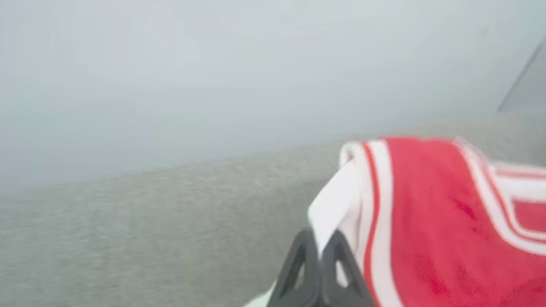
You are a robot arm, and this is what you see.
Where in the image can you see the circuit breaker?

I can't tell, because I don't see any circuit breaker.

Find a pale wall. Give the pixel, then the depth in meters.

147,31, 0.311 m

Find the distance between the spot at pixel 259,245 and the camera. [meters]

0.212 m or so.

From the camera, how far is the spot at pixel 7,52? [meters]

Somewhere near 0.307 m.

